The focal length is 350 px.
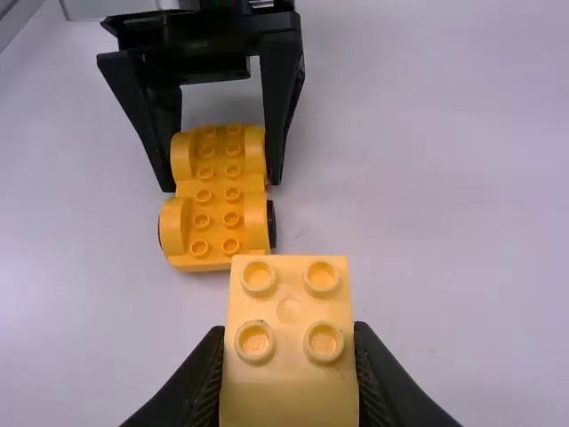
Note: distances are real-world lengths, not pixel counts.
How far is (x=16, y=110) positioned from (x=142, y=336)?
0.723 ft

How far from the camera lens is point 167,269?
0.198 metres

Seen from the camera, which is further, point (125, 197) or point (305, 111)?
point (305, 111)

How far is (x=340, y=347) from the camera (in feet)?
0.263

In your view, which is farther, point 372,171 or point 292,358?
point 372,171

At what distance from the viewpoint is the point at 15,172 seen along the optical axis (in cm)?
24.0

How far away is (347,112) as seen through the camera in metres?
0.252

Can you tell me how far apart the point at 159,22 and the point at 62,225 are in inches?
5.32

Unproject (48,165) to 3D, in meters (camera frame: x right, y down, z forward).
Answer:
(-0.166, -0.036, 0.241)

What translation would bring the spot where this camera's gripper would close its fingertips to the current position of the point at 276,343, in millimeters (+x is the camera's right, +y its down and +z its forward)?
(-3, -5, -11)

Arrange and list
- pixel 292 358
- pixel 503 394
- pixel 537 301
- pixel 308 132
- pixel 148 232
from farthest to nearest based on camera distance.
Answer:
1. pixel 308 132
2. pixel 148 232
3. pixel 537 301
4. pixel 503 394
5. pixel 292 358

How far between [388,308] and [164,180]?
0.473ft

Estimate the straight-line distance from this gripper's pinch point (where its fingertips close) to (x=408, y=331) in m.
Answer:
0.103

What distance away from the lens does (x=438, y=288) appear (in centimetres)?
18.5

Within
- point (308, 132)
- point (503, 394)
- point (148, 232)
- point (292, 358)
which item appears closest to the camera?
point (292, 358)

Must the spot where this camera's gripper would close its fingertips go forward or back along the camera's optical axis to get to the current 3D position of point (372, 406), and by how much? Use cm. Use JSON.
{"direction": "back", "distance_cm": 2.7}

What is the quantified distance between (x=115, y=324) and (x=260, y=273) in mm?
129

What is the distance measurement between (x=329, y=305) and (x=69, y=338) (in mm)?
160

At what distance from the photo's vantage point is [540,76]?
26.1 centimetres

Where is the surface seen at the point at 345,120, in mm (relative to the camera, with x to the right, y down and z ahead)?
(43, -69, 248)

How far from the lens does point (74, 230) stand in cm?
21.4

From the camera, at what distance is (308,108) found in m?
0.256

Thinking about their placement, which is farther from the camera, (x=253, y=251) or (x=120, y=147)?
(x=120, y=147)

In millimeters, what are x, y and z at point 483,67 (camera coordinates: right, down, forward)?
(154, -117, 269)

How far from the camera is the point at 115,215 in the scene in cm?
21.8

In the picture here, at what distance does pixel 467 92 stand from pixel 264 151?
166 mm

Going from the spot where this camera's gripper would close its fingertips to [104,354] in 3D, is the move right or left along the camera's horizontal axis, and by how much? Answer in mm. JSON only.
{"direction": "left", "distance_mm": 93}
